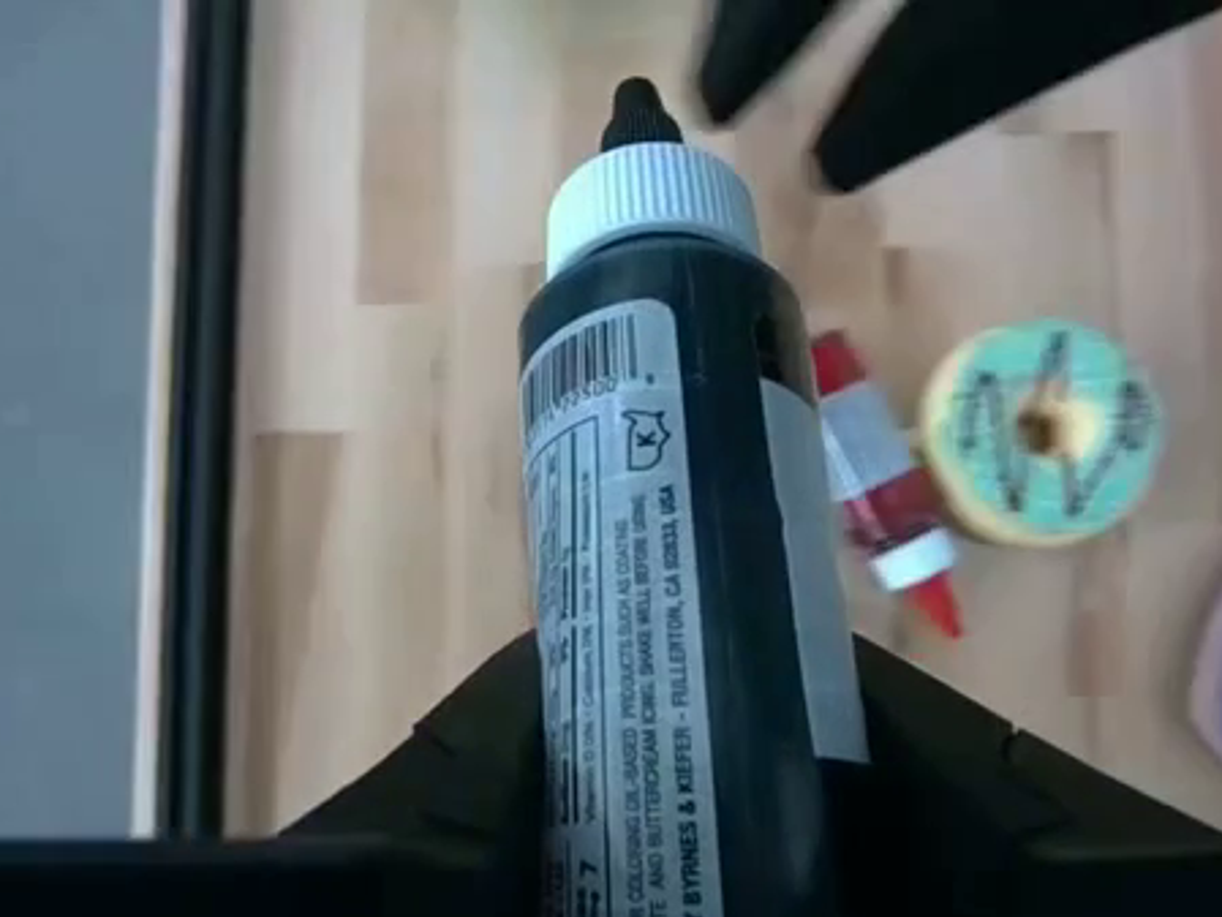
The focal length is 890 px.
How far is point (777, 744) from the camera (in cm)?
7.0
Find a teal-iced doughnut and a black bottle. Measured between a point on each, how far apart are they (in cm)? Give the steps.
Teal-iced doughnut: at (1054, 431), depth: about 31.4 cm
Black bottle: at (684, 627), depth: about 7.4 cm
Gap across the image: about 15.6 cm
Depth gap = 31.4 - 7.4 = 24.0 cm
Straight-line distance = sqrt(gap across the image^2 + depth gap^2) = sqrt(15.6^2 + 24.0^2) = 28.6 cm
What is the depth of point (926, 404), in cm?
32.6
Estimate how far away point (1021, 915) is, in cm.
6.0
